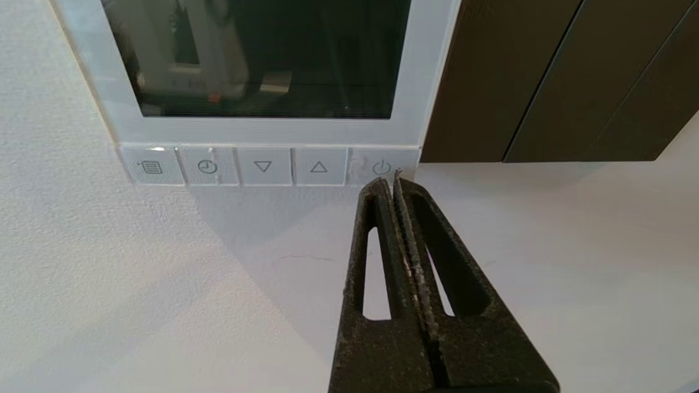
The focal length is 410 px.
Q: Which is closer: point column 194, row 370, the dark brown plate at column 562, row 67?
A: The closer one is the dark brown plate at column 562, row 67.
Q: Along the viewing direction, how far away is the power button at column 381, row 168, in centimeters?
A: 12.0 cm.
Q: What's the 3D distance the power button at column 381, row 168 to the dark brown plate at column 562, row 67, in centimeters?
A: Approximately 5.4 cm.
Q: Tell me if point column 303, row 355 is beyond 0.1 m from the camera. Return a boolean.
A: True
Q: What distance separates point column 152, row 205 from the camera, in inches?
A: Estimated at 5.9 in.
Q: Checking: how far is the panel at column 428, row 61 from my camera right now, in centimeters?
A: It's 9.8 cm away.
